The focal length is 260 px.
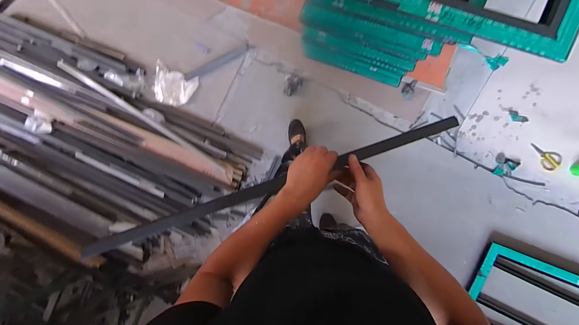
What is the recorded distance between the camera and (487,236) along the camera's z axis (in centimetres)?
135.9

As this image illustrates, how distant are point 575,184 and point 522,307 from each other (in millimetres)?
745

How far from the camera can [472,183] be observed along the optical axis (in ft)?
4.521

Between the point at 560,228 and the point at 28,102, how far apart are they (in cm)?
308.5

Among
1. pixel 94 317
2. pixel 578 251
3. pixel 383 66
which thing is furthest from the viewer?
pixel 94 317

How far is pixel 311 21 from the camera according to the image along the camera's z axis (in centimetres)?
100.4

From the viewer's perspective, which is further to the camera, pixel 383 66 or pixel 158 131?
pixel 158 131

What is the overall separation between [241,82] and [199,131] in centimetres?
37.0

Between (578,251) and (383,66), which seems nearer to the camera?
(383,66)

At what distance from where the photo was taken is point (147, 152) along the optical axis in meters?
1.513

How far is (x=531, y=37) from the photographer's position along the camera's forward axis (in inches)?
25.88

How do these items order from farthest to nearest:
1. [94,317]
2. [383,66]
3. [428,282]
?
[94,317] → [383,66] → [428,282]

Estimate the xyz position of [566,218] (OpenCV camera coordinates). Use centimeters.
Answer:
(142.1, 28.9, 133.0)

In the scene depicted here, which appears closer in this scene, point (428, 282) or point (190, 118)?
point (428, 282)

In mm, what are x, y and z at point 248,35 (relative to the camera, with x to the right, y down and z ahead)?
(-226, -709, 1443)

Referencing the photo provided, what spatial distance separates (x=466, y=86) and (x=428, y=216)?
740 millimetres

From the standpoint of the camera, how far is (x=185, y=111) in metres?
1.509

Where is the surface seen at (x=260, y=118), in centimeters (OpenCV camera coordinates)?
(-16.8, -25.2, 149.0)

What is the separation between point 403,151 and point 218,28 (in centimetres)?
127.4

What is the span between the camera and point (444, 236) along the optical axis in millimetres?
1424

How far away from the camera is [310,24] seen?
1031 millimetres

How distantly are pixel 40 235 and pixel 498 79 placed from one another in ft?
9.460

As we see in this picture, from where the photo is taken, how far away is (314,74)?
4.728 feet
